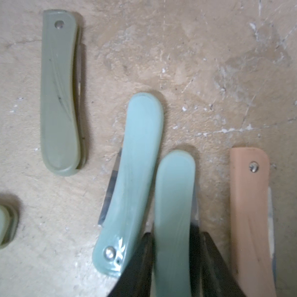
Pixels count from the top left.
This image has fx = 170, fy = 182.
As the crow flies, the clamped light blue knife seen at [174, 196] to the lone grey-green knife seen at [59, 97] is 3.4 inches.
As the crow flies, pixel [2, 162] to the lone pink knife seen at [250, 218] is 6.1 inches.
Between pixel [149, 252] and pixel [224, 144], the distance is 2.8 inches.
The camera is separated from the clamped light blue knife seen at [174, 196] by 3.6 inches.
From the camera's viewpoint, the farther of pixel [237, 182] and the lone grey-green knife seen at [59, 97] is the lone grey-green knife seen at [59, 97].
